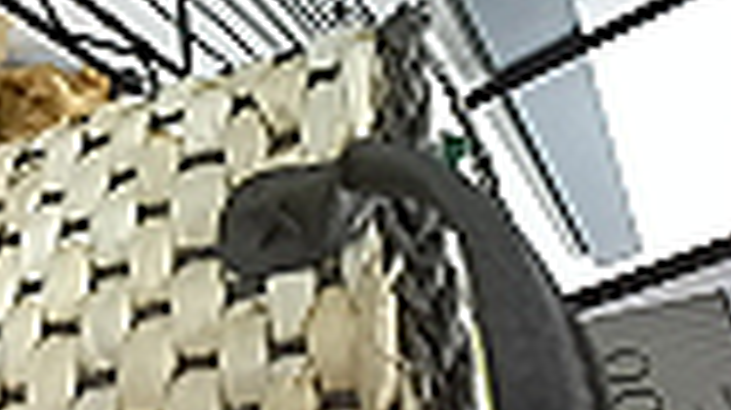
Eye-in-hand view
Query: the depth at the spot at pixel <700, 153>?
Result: That's 1.295 meters.
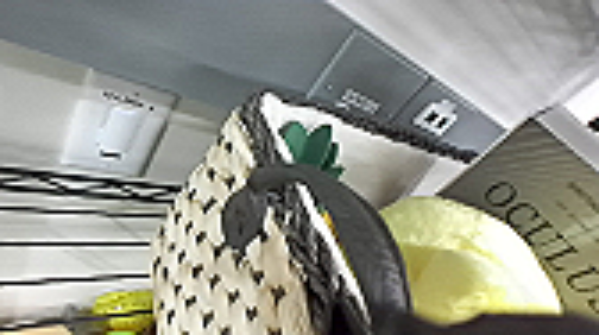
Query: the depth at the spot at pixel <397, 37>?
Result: That's 0.373 meters.
